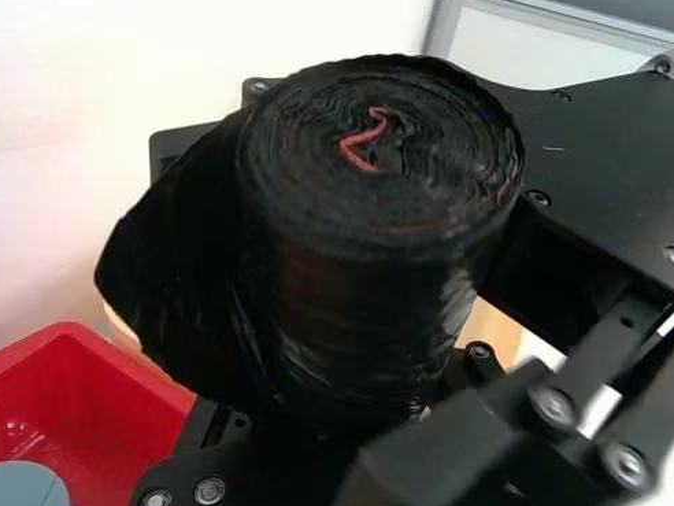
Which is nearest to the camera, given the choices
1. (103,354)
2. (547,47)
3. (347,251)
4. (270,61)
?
(347,251)

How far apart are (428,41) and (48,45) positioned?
0.70m

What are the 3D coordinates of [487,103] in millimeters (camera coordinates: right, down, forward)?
(25, -25, 88)

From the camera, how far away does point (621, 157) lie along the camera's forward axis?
10.5 centimetres

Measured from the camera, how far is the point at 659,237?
87mm

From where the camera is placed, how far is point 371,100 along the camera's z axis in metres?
0.09

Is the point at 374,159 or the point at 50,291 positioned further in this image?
the point at 50,291

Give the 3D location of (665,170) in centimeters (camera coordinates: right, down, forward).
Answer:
(6.4, -1.6, 10.5)

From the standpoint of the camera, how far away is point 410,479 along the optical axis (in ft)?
0.26

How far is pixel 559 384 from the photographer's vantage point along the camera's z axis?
8.2 cm

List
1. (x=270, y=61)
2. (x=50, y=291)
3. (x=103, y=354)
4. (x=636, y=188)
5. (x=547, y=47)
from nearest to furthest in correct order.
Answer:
(x=636, y=188) → (x=103, y=354) → (x=50, y=291) → (x=270, y=61) → (x=547, y=47)

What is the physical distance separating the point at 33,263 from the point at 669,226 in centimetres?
33.8

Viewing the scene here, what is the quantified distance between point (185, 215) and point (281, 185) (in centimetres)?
2.2

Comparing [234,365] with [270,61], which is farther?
[270,61]

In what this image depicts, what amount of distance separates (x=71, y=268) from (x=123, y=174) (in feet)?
0.23

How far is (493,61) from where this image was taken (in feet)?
2.78

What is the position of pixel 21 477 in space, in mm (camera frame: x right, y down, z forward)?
(-128, 91, 218)

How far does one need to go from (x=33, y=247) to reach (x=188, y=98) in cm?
15.3

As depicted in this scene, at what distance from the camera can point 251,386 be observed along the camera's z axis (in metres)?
0.10

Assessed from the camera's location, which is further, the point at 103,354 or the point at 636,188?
the point at 103,354

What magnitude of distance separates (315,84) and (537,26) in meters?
0.85

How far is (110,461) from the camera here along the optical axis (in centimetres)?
31.8

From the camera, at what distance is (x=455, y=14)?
83.7 centimetres
